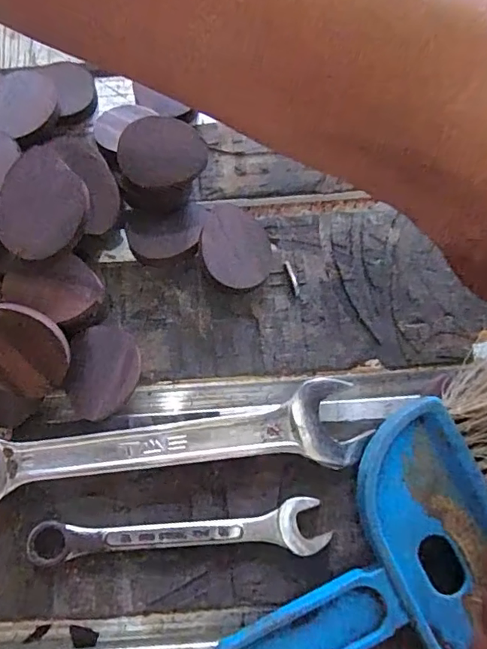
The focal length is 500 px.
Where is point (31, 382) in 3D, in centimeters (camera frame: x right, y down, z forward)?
(-9.5, 2.6, 21.6)

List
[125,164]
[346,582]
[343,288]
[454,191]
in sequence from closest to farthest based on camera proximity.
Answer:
1. [454,191]
2. [346,582]
3. [125,164]
4. [343,288]

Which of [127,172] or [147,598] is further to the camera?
[127,172]

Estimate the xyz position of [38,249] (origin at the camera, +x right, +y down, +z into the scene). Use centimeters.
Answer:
(-8.9, -3.3, 21.1)

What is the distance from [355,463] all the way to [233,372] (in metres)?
0.070

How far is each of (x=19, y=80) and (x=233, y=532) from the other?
265 millimetres

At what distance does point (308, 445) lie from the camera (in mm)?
236

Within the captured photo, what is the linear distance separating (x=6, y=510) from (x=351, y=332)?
18.6 cm

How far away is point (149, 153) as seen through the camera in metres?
0.240

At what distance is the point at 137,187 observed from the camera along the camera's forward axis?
0.810 feet

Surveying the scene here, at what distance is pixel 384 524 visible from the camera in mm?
219

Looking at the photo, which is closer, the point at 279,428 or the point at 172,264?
the point at 279,428

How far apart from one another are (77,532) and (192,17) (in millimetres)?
203

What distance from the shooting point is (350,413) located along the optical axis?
25.0 centimetres

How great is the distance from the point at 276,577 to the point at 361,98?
19.7cm

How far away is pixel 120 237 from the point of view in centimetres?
26.7

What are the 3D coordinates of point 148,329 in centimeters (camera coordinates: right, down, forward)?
(-4.8, 0.2, 25.1)

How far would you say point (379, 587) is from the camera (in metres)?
0.213

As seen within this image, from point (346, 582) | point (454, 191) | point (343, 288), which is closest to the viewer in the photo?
point (454, 191)

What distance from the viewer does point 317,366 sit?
0.833 feet

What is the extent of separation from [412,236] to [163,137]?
5.49 inches

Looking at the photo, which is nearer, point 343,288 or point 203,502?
point 203,502

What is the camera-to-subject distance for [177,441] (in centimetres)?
23.0
